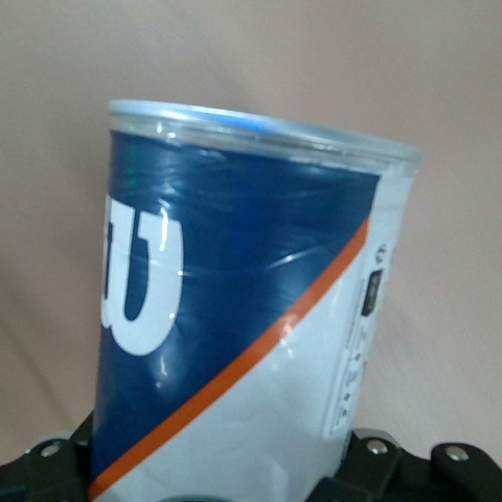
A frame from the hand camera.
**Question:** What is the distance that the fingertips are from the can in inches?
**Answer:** roughly 4.2 inches

